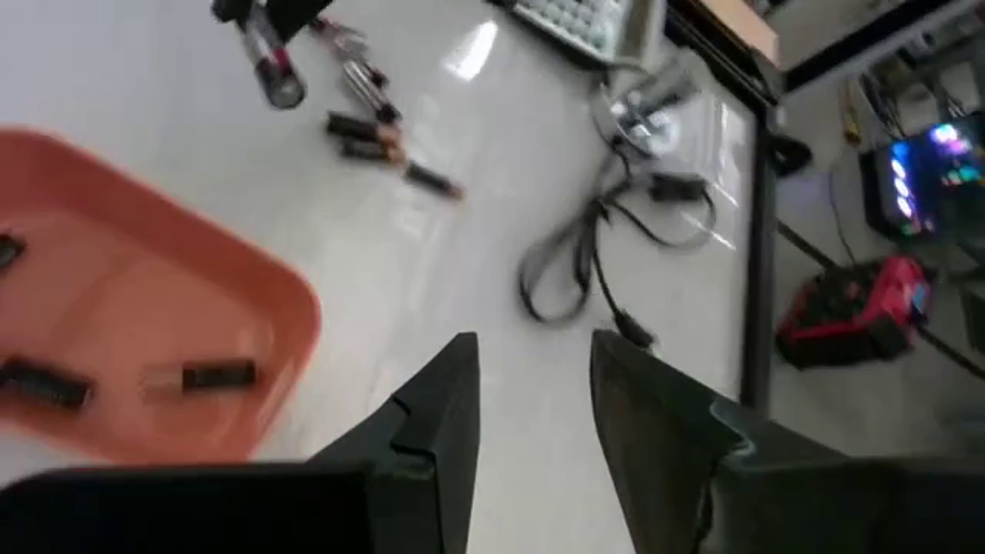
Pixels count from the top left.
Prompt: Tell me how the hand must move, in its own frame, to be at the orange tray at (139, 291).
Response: 18.3 cm to the left, 3.7 cm down and 13.0 cm forward

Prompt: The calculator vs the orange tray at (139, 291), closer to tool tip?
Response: the orange tray

